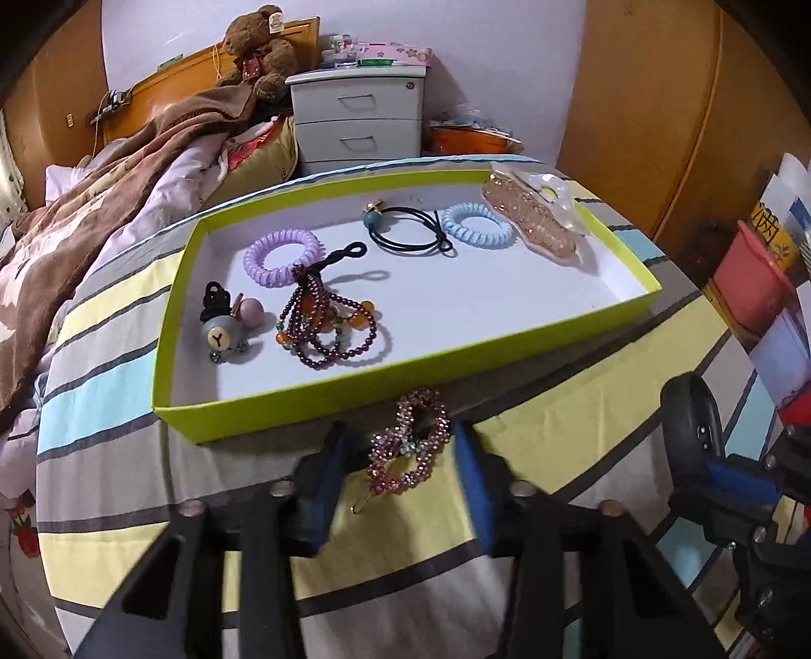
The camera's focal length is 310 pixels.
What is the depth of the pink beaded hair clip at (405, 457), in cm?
12.2
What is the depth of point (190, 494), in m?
0.102
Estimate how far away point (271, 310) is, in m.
0.159
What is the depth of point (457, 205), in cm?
21.7
